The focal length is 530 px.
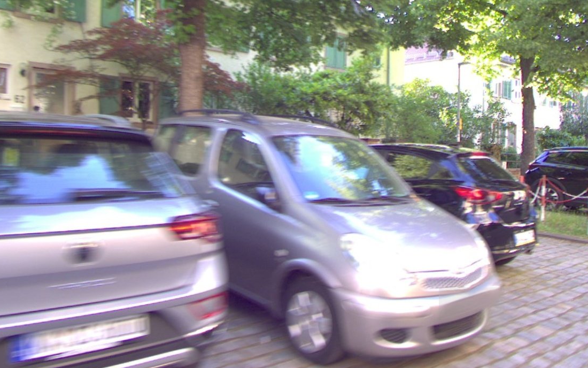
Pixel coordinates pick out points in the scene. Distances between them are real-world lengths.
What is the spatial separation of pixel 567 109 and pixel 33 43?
34.4 meters

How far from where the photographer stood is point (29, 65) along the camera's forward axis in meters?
14.2

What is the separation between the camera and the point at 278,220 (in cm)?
395

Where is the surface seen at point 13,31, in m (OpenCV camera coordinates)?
(-7.53, -3.94, 13.96)

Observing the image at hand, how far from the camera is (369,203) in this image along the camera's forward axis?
13.1 feet

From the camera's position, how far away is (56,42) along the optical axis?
48.2ft

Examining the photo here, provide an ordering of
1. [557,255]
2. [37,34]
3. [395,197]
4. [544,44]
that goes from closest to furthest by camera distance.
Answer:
[395,197]
[557,255]
[544,44]
[37,34]

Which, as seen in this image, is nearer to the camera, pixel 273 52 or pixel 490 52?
pixel 273 52

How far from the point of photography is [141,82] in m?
16.0

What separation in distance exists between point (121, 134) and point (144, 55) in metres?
11.3

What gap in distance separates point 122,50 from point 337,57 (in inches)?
435

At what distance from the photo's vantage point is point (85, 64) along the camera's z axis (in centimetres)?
1522

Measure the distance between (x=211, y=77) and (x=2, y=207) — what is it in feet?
38.9

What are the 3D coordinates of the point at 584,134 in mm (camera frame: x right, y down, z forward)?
(19595, -3248, 35968)

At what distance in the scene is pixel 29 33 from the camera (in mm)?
14206

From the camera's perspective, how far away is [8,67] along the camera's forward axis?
14.1m

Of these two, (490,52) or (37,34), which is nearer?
(37,34)

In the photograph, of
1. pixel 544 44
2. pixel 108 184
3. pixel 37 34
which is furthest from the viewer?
pixel 37 34

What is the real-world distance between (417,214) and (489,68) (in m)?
20.4

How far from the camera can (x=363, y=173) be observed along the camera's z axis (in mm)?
4462

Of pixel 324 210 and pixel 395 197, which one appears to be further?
pixel 395 197

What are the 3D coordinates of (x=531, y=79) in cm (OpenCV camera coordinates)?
(760, -323, 1701)

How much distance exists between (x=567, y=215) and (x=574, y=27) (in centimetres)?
366
